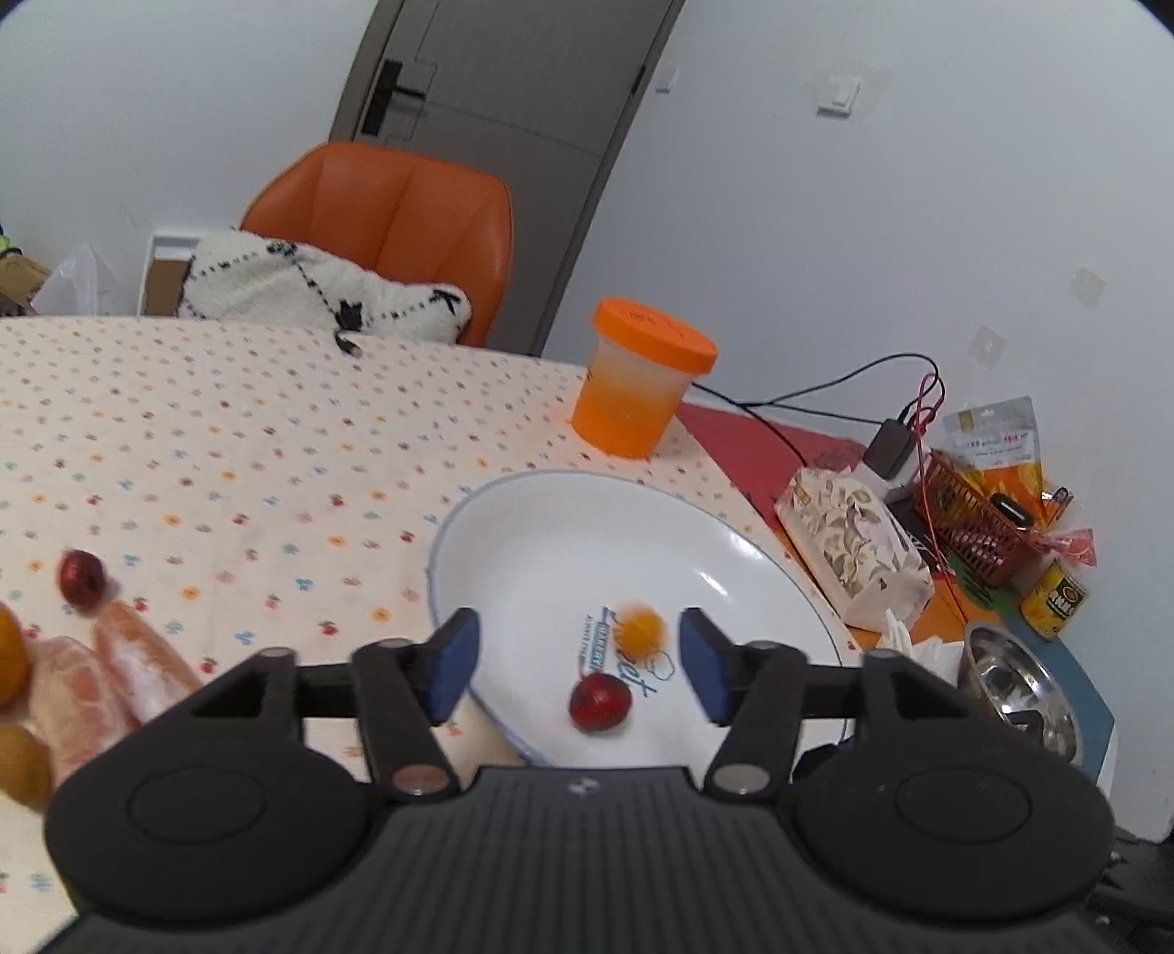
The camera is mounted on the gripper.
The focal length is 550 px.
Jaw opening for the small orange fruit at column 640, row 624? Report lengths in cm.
Maybe 2.4cm.

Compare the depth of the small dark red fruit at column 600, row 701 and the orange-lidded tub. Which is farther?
The orange-lidded tub is the more distant one.

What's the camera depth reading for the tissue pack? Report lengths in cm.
Somewhere near 35.3cm.

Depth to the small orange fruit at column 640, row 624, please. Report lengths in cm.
Maybe 25.0cm.

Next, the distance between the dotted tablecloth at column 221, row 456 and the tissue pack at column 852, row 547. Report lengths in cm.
About 41.1cm, straight-line.

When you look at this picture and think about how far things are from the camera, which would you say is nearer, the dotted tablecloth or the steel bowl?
The dotted tablecloth is in front.

